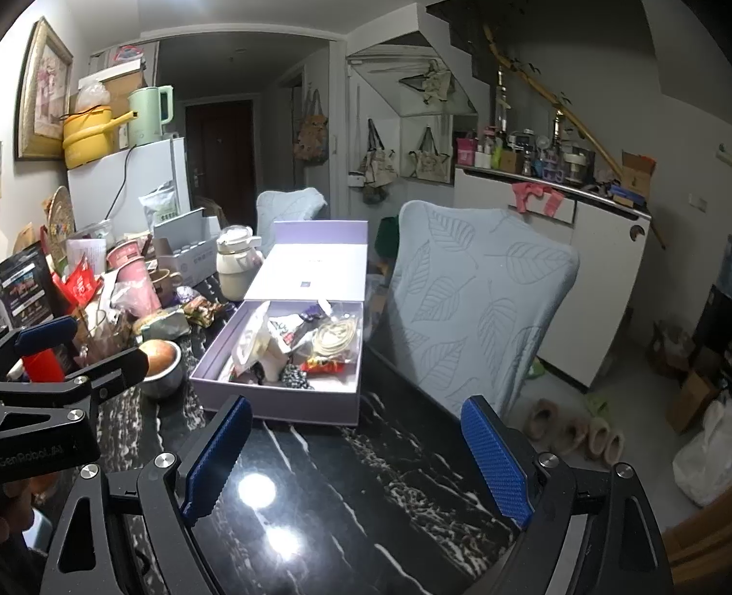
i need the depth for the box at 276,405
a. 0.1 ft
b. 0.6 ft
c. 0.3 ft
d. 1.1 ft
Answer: d.
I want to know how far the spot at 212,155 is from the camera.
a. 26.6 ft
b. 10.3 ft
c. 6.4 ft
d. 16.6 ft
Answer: b.
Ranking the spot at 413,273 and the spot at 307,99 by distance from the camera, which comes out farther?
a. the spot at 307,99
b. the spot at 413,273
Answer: a.
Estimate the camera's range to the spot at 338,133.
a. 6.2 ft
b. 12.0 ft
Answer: a.
